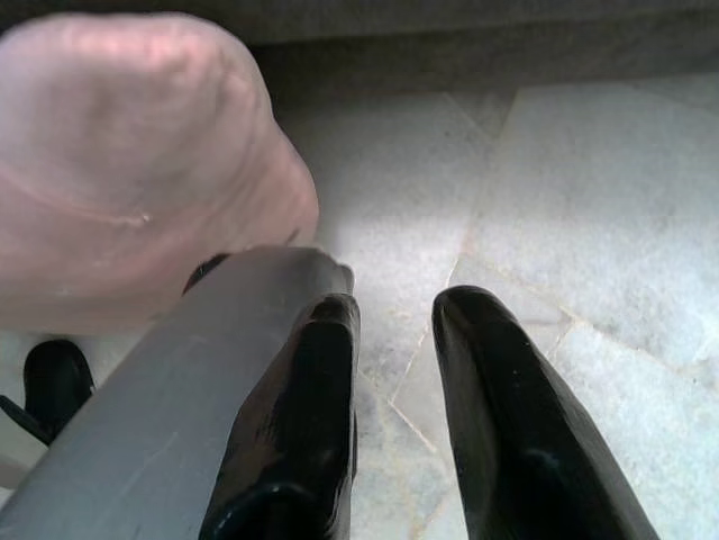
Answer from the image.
Length of the straight line joining the spot at [504, 177] and the spot at [501, 185]? Use inches. Best guess: 0.4 inches.
Where in the image do you see the floor, and how far from the camera (in inches)? [584, 224], 20.7 inches
Measured from the camera, is the spot at [171, 218] farther than the spot at [74, 126]? Answer yes or no. Yes.
